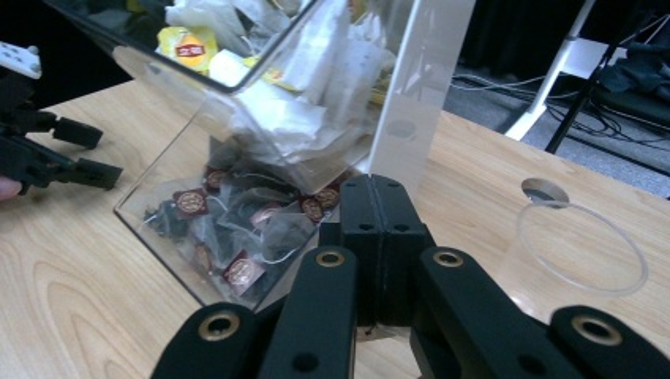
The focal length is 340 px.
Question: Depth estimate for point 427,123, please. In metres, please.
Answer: Roughly 0.232 meters from the viewpoint.

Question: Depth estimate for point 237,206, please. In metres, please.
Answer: Roughly 0.227 meters from the viewpoint.

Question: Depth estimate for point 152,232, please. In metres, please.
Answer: Roughly 0.232 meters from the viewpoint.

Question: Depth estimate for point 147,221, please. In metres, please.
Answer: Roughly 0.233 meters from the viewpoint.

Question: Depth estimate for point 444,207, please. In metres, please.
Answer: Roughly 0.352 meters from the viewpoint.

